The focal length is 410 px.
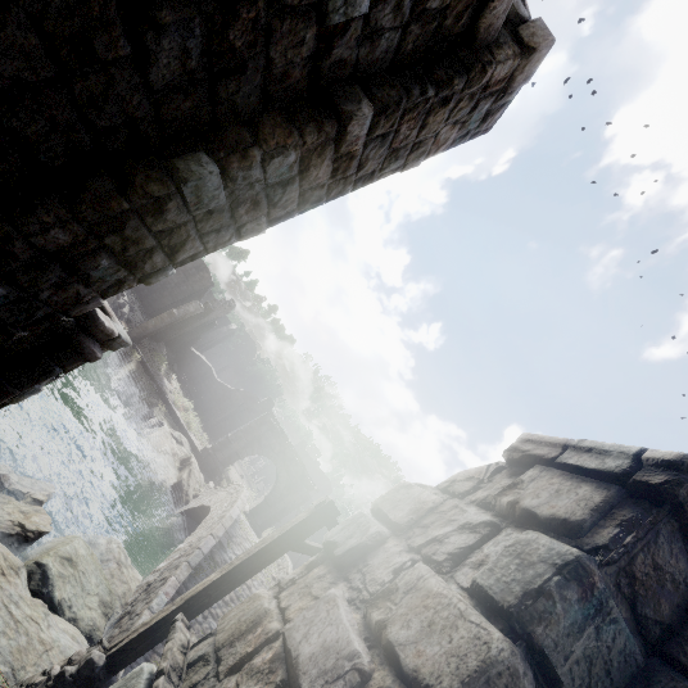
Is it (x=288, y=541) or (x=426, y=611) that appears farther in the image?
(x=288, y=541)

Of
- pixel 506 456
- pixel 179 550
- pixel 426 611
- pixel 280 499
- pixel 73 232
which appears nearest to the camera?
pixel 426 611

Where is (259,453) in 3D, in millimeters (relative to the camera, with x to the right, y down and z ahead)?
(-6493, 8612, 31425)

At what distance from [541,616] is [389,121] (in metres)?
4.03

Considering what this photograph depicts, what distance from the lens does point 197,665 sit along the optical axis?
11.2 ft

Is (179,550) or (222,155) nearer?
(222,155)

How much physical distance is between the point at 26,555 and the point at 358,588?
32.7ft

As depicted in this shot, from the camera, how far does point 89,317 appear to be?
202 inches

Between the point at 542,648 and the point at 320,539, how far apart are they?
124 feet

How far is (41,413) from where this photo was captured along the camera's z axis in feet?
53.4

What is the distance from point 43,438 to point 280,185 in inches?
634

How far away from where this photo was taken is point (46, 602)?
26.1 feet

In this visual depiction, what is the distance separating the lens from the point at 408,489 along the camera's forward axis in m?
4.32

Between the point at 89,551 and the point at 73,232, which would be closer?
the point at 73,232

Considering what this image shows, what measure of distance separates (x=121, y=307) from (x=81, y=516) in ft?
65.8

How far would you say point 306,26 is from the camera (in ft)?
9.60

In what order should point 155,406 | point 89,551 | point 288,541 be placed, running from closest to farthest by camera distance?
point 288,541 → point 89,551 → point 155,406

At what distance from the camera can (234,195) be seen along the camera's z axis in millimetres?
3684

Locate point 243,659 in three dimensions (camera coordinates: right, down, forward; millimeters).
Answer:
(-811, 2545, 3161)

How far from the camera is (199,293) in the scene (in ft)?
140

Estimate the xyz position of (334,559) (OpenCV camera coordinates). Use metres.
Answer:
(-0.09, 2.07, 3.81)

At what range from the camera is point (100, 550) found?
11.9 metres

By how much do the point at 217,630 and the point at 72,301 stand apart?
333 centimetres
